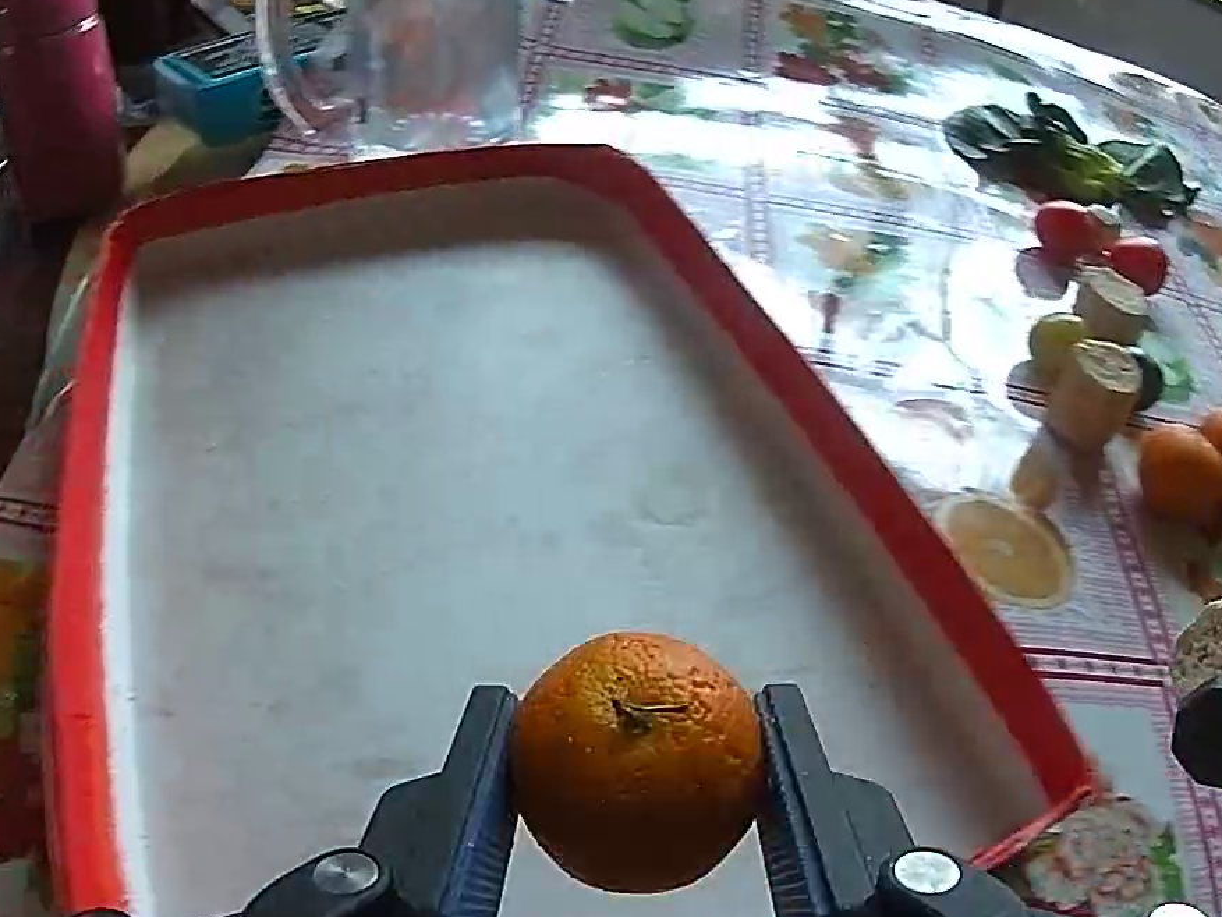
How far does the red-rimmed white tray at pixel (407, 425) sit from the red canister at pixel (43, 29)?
31.6 cm
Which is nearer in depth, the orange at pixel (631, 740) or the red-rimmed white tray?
The orange
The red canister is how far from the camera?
31.0 cm
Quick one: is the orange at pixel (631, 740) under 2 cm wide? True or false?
False
